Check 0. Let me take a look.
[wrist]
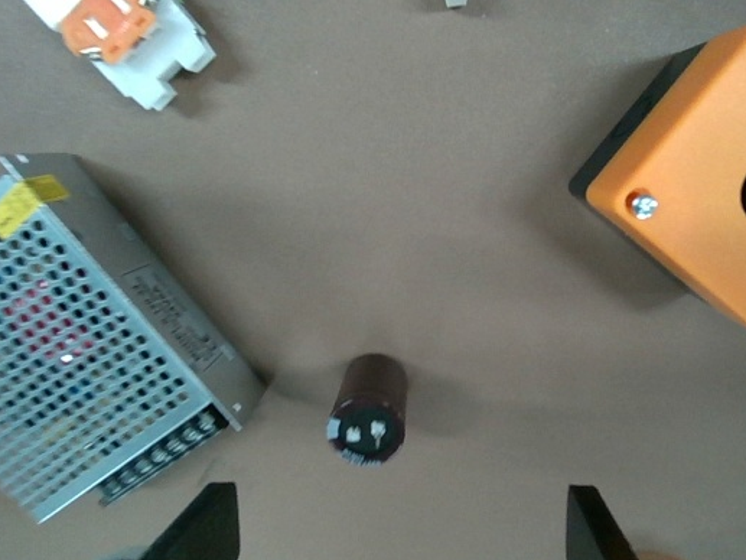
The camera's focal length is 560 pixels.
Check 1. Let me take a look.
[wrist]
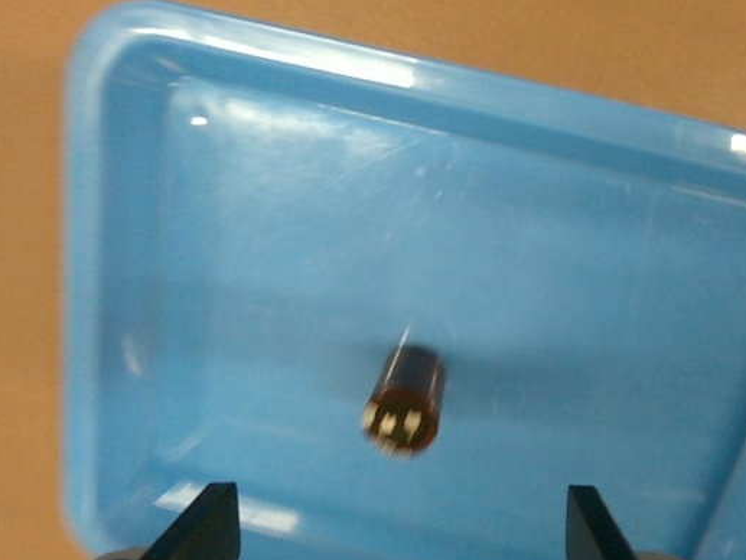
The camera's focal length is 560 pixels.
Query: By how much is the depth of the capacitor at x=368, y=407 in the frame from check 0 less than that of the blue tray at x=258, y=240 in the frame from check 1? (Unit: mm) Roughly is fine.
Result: 37mm
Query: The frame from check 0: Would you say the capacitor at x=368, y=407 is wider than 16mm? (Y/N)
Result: Y
